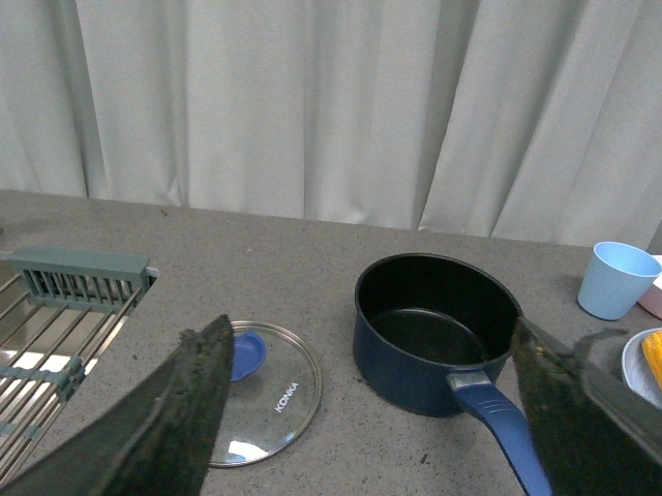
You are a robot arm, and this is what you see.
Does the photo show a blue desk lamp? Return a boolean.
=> False
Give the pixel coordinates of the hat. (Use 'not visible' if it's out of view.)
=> not visible
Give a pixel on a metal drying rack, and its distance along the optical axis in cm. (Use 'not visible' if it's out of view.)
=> (52,320), 57cm
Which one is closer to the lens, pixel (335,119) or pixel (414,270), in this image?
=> Pixel (414,270)
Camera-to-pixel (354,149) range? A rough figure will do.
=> 65cm
